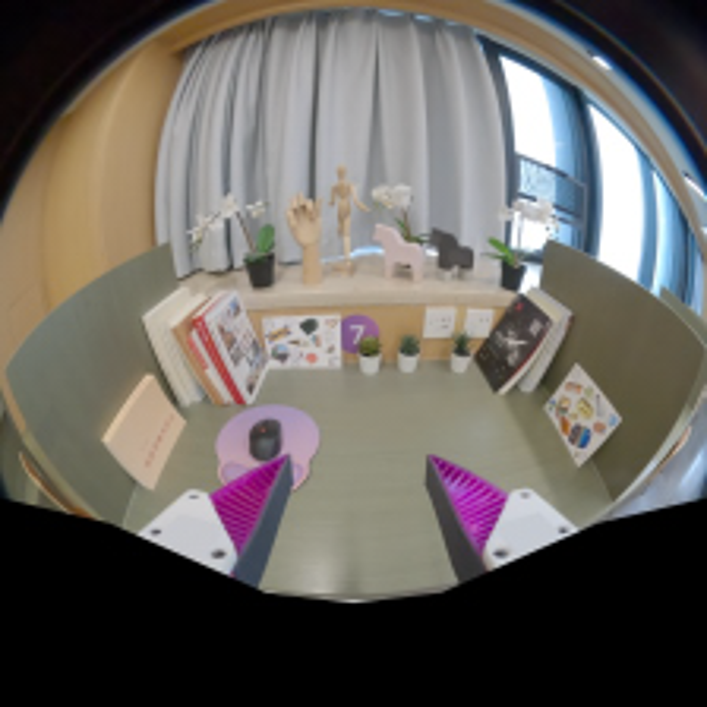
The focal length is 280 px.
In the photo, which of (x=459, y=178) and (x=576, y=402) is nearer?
(x=576, y=402)

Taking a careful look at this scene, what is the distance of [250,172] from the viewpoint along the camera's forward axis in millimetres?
824

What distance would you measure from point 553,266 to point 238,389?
2.886 ft

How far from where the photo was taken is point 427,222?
0.907 m

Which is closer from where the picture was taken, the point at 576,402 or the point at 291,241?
the point at 576,402

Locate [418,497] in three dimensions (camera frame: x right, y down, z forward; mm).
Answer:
(114, 256, 433)

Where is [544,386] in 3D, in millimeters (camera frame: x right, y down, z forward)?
(549, 98, 653)

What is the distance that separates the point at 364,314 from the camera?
2.340 ft

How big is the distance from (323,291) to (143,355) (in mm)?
474

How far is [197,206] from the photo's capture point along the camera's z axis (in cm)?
79.2

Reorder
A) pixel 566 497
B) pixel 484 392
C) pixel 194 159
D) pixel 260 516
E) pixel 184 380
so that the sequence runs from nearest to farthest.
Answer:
pixel 260 516 < pixel 566 497 < pixel 184 380 < pixel 484 392 < pixel 194 159

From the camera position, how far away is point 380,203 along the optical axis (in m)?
0.701

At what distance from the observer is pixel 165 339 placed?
1.755 ft

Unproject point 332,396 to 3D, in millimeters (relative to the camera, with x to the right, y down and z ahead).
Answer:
(-51, 106, 670)

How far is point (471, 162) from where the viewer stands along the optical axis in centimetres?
78.6

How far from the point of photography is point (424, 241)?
83.3cm

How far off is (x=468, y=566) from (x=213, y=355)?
2.010ft

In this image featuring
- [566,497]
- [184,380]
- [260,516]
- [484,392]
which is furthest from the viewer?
[484,392]

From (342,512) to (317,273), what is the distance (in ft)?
1.902

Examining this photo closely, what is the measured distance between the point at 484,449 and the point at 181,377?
2.374 ft

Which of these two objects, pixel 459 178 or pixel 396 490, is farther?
pixel 459 178

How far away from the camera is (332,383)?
0.712m

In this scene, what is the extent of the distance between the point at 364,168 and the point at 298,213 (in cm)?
42.1
